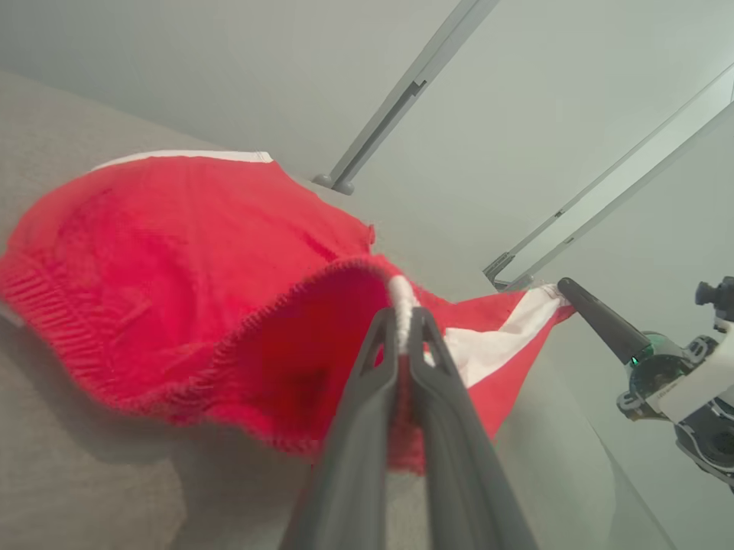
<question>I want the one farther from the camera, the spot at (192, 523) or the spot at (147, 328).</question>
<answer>spot at (147, 328)</answer>
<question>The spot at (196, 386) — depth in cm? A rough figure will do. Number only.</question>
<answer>14</answer>
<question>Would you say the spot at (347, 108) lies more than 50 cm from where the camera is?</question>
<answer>yep</answer>
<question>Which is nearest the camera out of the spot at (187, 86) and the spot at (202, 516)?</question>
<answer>spot at (202, 516)</answer>
